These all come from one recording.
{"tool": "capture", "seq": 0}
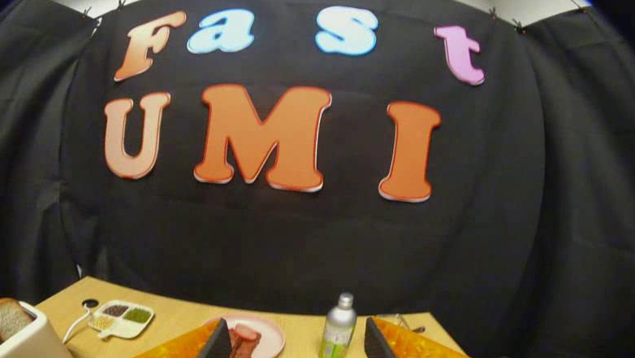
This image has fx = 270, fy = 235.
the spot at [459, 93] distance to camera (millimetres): 670
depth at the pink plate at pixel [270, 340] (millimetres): 459
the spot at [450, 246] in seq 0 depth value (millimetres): 685
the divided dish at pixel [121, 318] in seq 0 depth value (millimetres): 412
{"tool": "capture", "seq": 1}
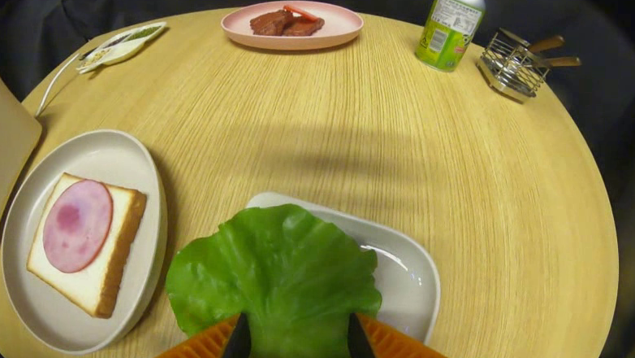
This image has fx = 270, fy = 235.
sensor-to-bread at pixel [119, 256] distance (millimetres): 135
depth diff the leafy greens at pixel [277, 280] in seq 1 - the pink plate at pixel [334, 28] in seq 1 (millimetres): -217
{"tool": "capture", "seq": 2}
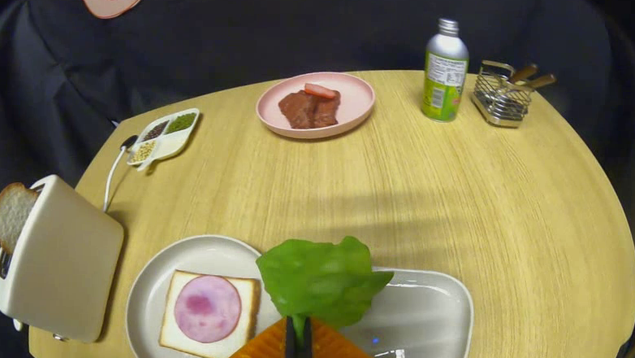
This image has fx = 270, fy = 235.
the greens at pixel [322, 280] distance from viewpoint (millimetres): 145
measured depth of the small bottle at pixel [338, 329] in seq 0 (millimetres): 414
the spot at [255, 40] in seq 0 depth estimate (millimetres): 678
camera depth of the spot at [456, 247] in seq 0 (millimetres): 685
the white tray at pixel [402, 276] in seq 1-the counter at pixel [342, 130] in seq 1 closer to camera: white tray
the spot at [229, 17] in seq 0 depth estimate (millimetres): 688
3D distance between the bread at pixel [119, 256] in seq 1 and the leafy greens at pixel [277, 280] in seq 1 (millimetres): 114
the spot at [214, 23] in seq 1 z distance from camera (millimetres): 371
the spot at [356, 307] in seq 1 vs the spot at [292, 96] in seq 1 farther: spot at [292, 96] in seq 1
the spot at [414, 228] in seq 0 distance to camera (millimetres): 682
